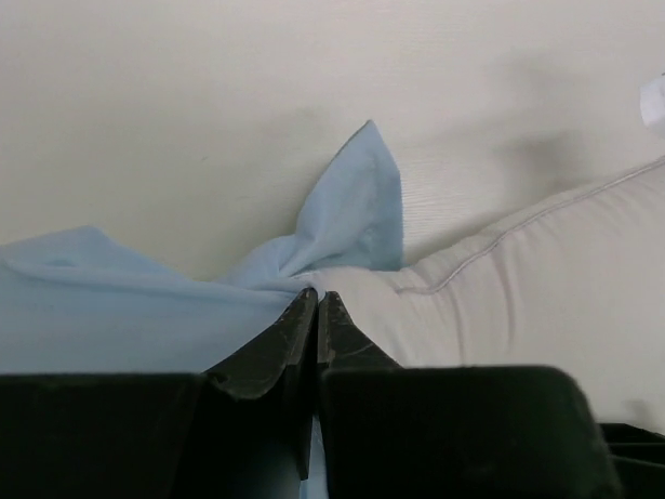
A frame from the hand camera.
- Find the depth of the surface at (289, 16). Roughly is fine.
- Roughly 40 centimetres.
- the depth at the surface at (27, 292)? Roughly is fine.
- Roughly 29 centimetres.
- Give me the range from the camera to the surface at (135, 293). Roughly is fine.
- Roughly 30 centimetres.
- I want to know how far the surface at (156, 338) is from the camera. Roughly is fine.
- Roughly 30 centimetres.
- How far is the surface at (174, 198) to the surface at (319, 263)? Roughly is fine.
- Roughly 16 centimetres.
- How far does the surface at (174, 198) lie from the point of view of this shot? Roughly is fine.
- Roughly 38 centimetres.
